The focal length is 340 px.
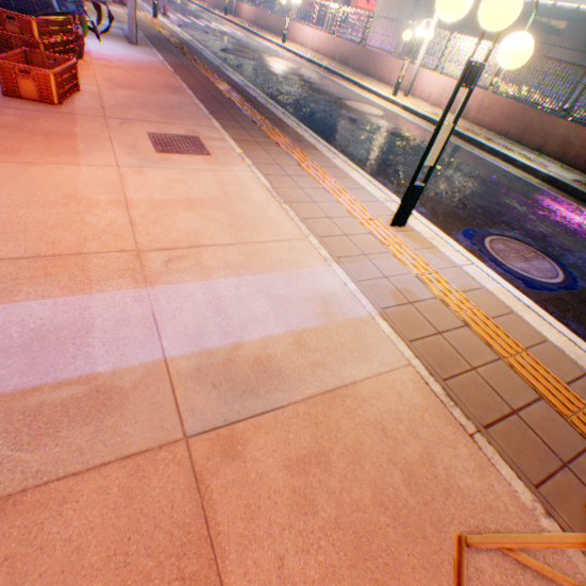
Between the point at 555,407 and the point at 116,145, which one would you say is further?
the point at 116,145

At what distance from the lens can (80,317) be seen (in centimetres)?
200

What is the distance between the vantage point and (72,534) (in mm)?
1297

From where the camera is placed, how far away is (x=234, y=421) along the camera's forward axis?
1762 mm

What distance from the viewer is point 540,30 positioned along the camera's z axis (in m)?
45.9

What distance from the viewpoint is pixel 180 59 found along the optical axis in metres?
8.54

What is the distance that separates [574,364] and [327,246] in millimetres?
2253

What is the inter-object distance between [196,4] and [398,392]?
3862cm

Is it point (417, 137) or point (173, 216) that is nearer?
point (173, 216)

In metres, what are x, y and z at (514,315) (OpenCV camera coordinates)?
(2.02, 0.20, 3.12)

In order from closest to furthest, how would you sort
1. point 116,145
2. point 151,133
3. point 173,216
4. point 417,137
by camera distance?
point 173,216 < point 116,145 < point 151,133 < point 417,137

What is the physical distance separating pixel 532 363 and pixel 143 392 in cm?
277

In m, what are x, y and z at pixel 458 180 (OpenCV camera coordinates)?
(3.36, -2.29, 6.81)

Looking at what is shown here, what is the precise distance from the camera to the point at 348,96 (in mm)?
11507

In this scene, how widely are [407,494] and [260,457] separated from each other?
2.43ft

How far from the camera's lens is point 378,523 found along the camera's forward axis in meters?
1.57

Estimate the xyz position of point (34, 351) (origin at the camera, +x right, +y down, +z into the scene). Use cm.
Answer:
(-135, 30, 178)

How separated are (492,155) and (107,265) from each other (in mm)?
10344

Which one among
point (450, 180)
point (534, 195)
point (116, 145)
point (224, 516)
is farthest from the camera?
point (534, 195)

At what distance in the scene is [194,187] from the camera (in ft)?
11.5

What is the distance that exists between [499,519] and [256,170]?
394 centimetres

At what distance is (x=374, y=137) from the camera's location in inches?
310

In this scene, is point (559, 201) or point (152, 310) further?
point (559, 201)
